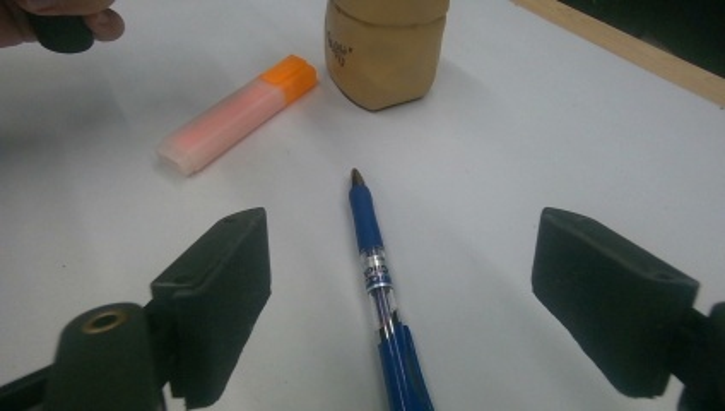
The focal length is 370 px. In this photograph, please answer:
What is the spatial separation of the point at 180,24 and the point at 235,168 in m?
0.188

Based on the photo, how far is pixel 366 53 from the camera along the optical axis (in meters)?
0.220

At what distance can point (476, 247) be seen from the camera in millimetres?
186

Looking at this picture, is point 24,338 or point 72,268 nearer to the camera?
point 24,338

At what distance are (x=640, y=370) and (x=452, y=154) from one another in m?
0.171

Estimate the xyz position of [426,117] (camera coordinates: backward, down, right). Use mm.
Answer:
(-252, -60, 43)

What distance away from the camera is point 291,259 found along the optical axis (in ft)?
0.578

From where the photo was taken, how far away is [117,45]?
288mm

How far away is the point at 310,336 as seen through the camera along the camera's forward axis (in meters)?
0.153

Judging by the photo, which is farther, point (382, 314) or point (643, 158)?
point (643, 158)

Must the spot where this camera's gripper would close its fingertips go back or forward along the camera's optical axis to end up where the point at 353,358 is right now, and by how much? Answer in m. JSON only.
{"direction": "forward", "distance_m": 0.036}

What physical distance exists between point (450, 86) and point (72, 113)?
25.6cm

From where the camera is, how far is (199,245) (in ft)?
0.250

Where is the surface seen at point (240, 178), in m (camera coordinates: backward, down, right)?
(-0.207, -0.015, -0.068)

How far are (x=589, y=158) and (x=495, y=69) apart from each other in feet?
0.354

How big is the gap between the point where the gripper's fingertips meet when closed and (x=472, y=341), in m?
0.076

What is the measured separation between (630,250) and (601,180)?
173mm

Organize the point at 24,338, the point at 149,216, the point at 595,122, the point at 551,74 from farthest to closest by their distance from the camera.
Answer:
the point at 551,74 → the point at 595,122 → the point at 149,216 → the point at 24,338

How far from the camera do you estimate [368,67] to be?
8.89 inches

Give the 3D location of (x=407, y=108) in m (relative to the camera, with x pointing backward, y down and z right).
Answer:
(-0.257, -0.067, 0.031)

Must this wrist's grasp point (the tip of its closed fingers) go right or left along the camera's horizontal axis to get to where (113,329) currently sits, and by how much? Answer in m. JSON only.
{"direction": "left", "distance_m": 0.047}

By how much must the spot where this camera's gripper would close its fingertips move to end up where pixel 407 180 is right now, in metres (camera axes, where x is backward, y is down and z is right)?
(-0.100, -0.021, 0.017)

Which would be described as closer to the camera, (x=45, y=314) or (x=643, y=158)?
(x=45, y=314)

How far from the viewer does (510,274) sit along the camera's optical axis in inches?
6.96

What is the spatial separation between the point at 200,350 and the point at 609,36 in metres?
0.467

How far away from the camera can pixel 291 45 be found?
0.999 ft

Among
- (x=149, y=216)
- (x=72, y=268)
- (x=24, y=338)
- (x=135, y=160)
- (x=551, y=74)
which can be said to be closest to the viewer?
(x=24, y=338)
